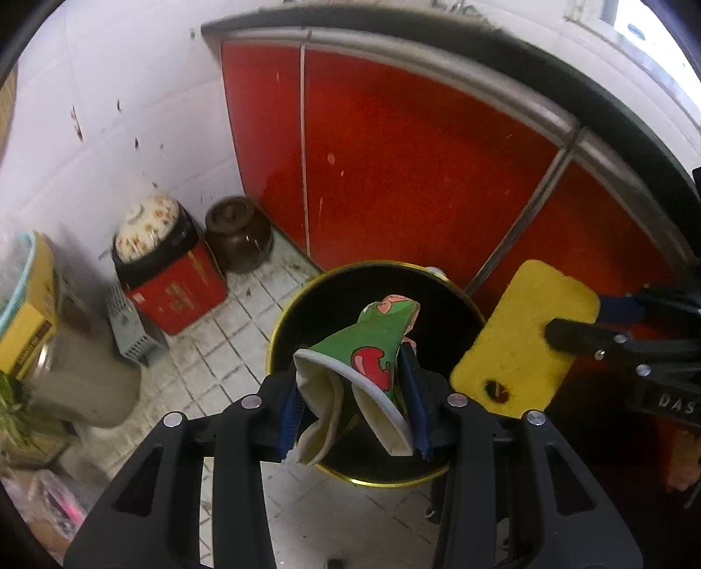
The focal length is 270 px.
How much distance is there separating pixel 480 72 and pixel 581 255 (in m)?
0.211

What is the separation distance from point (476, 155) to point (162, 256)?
0.655 metres

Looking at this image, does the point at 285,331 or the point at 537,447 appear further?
the point at 285,331

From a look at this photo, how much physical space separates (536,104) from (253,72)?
1.750 ft

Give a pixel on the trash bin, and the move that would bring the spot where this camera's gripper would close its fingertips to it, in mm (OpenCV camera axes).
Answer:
(307, 293), offset (-47, -25, 159)

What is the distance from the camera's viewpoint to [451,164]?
27.5 cm

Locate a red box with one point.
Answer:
[180, 293]

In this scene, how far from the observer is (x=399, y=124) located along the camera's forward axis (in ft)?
0.951

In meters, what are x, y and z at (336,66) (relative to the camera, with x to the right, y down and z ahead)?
(-0.020, -0.303, 0.283)

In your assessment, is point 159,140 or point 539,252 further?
point 159,140

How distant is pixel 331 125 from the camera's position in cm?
37.7

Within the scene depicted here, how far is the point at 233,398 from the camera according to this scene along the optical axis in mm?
643

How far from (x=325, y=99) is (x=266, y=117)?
0.221 m

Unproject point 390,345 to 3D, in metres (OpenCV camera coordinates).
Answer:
(0.015, 0.023, 0.100)

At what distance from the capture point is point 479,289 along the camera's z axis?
35.6cm

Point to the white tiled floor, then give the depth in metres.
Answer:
(228, 333), 0.742 metres

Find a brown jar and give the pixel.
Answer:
[239, 237]

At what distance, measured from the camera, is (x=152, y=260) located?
0.516 metres

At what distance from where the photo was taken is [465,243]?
0.331 m

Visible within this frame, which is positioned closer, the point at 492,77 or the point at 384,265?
the point at 492,77

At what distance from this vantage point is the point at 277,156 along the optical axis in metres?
0.557

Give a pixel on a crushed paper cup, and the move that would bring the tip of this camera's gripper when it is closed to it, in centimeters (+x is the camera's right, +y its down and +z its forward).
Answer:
(364, 372), offset (0.5, -0.6, -4.6)
